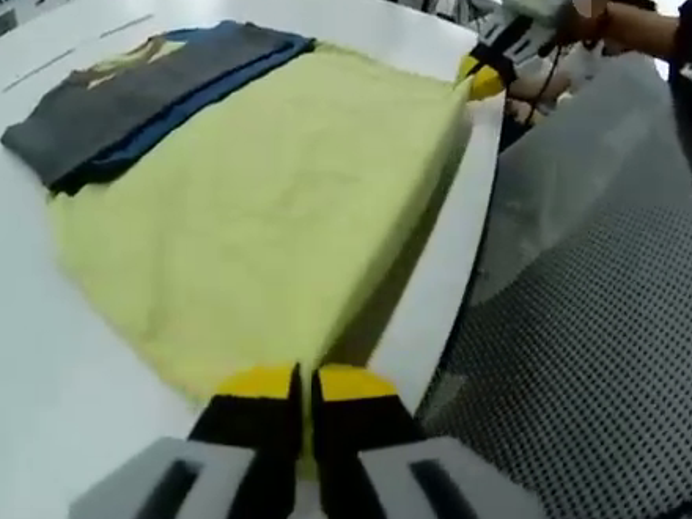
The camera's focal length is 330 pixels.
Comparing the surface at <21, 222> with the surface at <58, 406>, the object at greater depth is the surface at <21, 222>.
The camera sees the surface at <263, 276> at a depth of 159 mm.
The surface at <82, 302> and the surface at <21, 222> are 95 mm apart.
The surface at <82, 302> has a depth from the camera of 132 mm.
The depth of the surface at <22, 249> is 134 mm.
